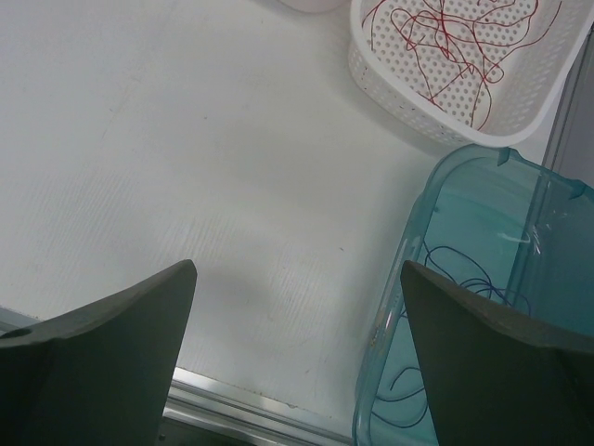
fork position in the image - Not visible
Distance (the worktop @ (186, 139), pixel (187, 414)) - 11.5 inches
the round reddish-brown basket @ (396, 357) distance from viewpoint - Not in view
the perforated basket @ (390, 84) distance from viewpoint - 13.8 inches
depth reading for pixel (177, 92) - 15.7 inches
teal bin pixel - (408, 242)
